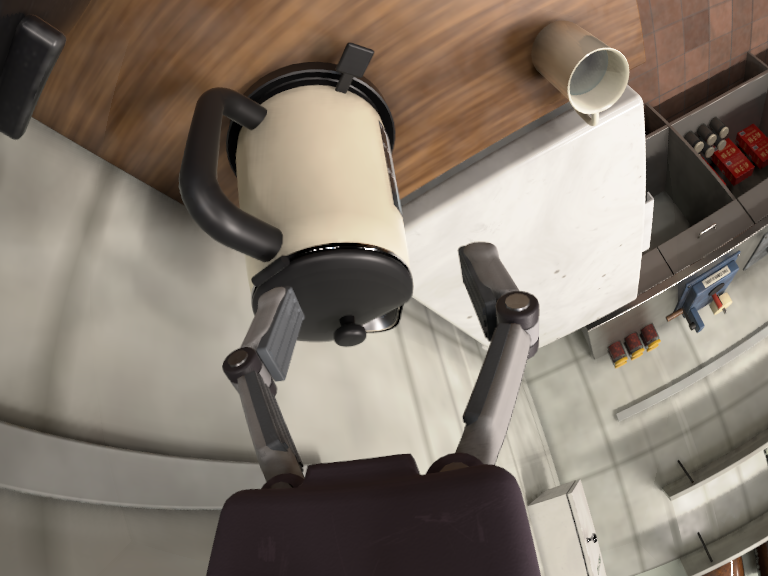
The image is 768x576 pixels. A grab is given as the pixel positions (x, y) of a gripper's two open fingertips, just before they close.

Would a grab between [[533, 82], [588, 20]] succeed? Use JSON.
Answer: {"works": false, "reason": "slips"}

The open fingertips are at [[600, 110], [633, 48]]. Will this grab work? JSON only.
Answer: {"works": false, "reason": "slips"}

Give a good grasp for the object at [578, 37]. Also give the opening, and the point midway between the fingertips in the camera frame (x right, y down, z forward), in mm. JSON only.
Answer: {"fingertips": [[543, 84], [589, 25]], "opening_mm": 90, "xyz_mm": [199, -254, 320]}

